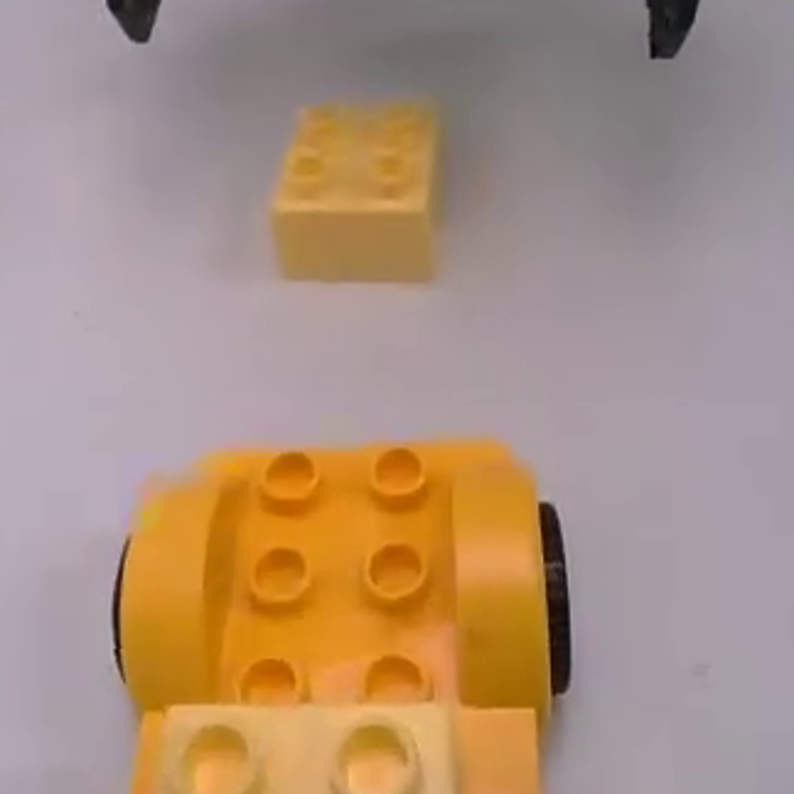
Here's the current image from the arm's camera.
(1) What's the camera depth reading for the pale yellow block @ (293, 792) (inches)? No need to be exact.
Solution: 4 inches
